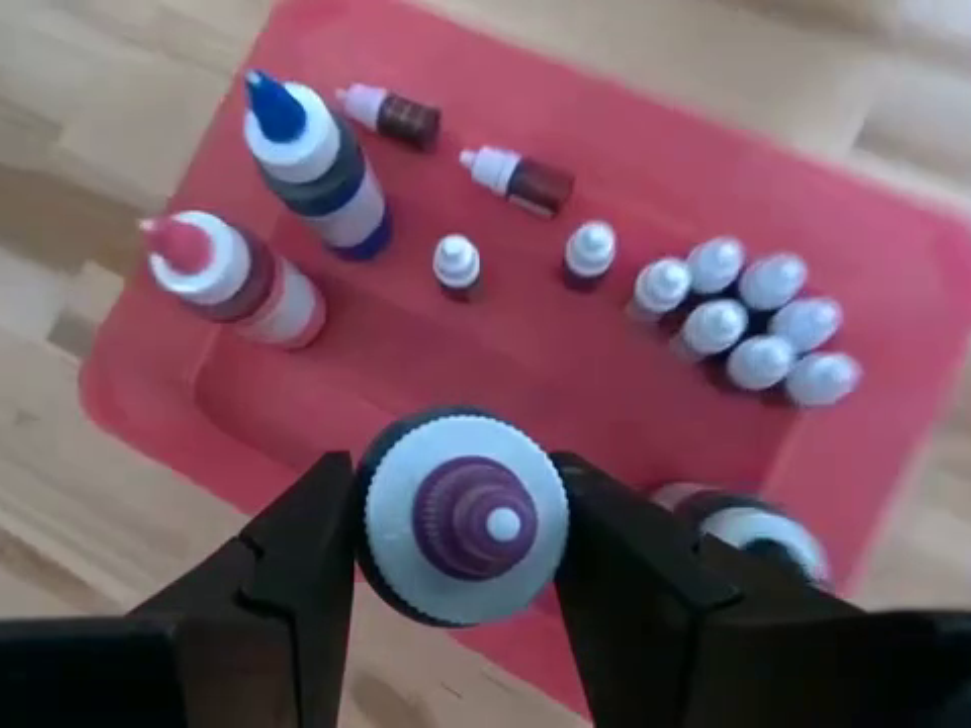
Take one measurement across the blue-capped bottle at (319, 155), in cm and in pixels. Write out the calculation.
True span ~ 3.2 cm
Edge pixels: (280, 196), (348, 127)
Apparent span = sqrt((348 - 280)**2 + (196 - 127)**2) = 97 px
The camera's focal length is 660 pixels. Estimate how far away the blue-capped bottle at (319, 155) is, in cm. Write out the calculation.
Distance from the camera = focal length * true span / apparent span = 660 * 3.2 / 97 = 21.8 cm
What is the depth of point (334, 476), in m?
0.095
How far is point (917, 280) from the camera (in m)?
0.254
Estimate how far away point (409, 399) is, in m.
0.284
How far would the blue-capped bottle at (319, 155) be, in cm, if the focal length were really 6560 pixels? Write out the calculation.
Distance from the camera = focal length * true span / apparent span = 6560 * 3.2 / 97 = 216.4 cm
